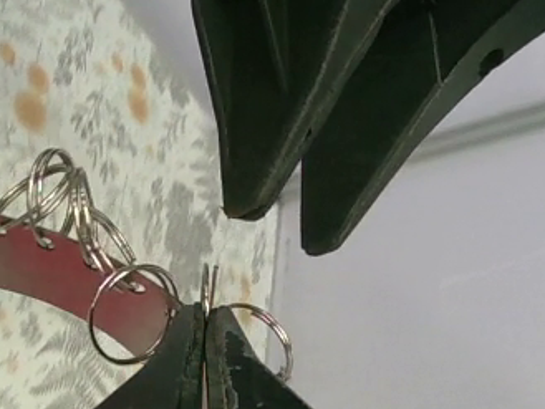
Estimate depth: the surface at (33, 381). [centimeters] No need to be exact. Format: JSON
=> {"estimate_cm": 50}
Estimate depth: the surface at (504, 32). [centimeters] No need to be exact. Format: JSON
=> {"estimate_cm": 20}
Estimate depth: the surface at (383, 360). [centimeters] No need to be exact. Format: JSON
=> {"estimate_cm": 83}
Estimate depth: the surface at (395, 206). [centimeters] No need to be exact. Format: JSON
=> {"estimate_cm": 98}
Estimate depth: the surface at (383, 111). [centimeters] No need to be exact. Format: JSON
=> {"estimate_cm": 21}
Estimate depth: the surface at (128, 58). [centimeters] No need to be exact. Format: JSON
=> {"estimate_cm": 75}
